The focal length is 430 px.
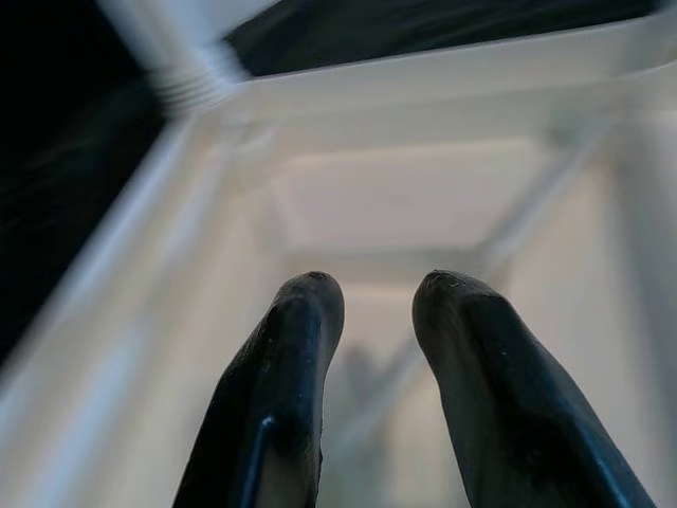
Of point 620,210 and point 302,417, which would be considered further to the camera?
point 620,210

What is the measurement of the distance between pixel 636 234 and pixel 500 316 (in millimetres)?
134

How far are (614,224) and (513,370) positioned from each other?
0.142 meters

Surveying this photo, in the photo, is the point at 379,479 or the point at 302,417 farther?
the point at 379,479

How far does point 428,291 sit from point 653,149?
0.152 meters

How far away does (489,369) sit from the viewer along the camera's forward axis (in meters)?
0.064

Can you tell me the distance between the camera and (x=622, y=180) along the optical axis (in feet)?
0.585

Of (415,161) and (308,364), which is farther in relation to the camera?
(415,161)

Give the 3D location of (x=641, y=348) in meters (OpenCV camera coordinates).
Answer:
(0.101, 0.032, 0.143)

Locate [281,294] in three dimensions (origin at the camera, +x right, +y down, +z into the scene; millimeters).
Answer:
(-12, 9, 87)

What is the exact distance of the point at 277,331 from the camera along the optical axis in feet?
0.234

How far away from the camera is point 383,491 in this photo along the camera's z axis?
0.122 metres

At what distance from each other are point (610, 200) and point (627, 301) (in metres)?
0.045

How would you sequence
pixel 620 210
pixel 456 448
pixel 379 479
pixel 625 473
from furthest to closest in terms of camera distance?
pixel 620 210
pixel 379 479
pixel 456 448
pixel 625 473

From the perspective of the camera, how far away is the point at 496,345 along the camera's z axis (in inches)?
2.59

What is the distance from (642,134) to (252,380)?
0.203 m

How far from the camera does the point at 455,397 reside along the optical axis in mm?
78

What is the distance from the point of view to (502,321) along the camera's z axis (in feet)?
0.227

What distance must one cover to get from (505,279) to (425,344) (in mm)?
86

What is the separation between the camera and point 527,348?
6.4 cm

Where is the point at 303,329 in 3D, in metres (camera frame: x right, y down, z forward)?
(-0.006, 0.013, 0.073)

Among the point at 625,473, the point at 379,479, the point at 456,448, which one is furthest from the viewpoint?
the point at 379,479

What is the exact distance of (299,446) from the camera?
61mm
